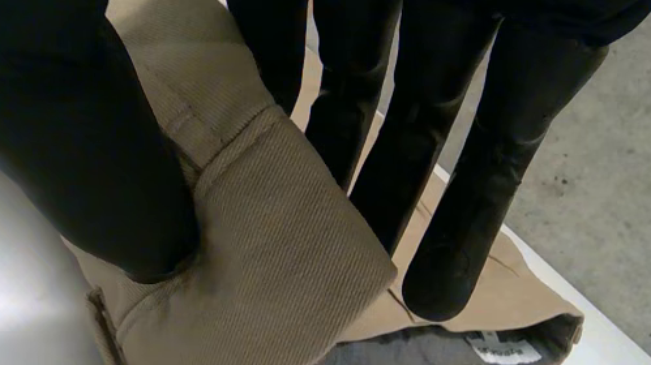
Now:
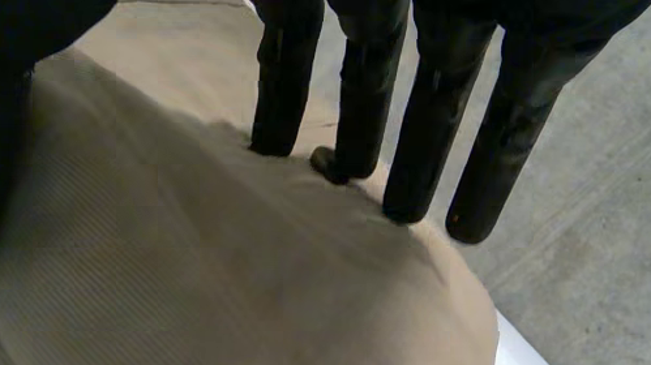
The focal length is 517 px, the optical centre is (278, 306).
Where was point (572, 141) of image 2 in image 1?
out of view
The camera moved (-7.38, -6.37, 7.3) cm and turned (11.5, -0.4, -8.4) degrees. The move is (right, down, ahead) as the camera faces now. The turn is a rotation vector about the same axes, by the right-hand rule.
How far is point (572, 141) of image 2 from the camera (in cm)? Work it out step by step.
Match in image 1: out of view, so can't triangulate
Depth: about 58.8 cm
